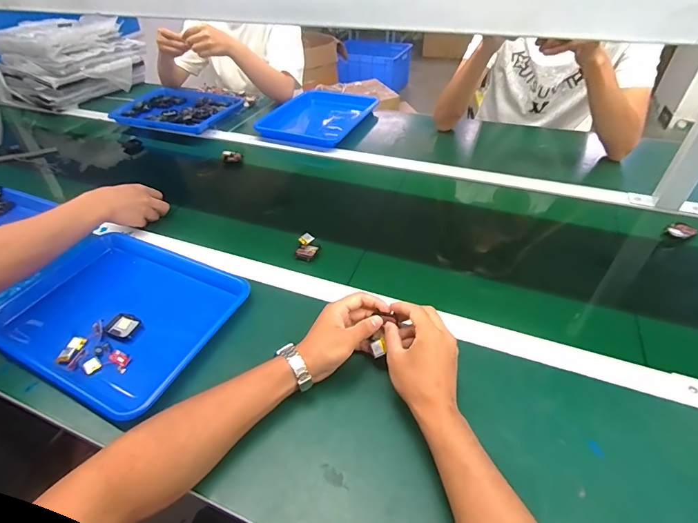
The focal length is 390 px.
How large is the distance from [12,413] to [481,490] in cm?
74.4

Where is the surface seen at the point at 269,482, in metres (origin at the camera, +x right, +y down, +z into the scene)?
(-0.084, 0.232, 0.410)

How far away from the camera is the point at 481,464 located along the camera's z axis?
368 mm

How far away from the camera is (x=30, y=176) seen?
40.87 inches

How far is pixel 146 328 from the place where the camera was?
561mm

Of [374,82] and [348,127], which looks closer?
[348,127]

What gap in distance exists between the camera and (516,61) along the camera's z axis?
0.970 metres

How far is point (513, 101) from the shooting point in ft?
3.382

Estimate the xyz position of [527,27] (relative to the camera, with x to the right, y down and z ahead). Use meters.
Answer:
(0.154, -0.203, 0.350)

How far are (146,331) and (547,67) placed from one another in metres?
1.019

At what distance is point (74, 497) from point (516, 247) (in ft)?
3.295

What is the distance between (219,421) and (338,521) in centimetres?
15.6

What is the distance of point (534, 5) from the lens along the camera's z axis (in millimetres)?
339

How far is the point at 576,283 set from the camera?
0.972 meters

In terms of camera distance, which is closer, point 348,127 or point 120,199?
point 120,199

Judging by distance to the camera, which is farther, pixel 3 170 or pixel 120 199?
pixel 3 170

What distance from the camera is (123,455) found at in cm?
36.5

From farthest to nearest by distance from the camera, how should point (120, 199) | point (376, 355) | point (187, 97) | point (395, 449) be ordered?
point (187, 97)
point (120, 199)
point (376, 355)
point (395, 449)

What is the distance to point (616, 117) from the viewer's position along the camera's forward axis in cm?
80.7

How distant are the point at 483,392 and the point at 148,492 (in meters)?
0.379

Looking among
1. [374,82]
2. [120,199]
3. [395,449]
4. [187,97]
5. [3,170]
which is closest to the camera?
[395,449]

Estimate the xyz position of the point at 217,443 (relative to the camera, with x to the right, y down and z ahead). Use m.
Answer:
(-0.139, 0.192, 0.408)

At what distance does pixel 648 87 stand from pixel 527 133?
270 mm
